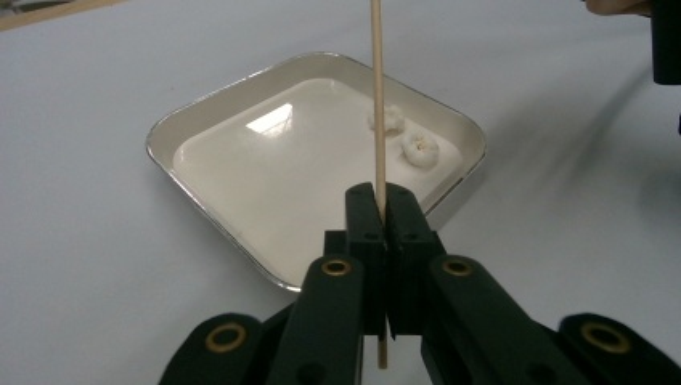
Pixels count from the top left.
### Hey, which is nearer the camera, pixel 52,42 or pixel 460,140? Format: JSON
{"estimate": "pixel 460,140"}

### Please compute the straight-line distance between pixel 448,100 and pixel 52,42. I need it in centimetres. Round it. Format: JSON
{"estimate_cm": 33}

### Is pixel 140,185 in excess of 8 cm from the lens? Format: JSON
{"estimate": true}

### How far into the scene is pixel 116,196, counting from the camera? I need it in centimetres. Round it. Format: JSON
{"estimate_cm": 19}

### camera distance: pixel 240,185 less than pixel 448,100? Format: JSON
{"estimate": true}

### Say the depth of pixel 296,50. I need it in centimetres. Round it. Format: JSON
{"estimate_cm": 30}

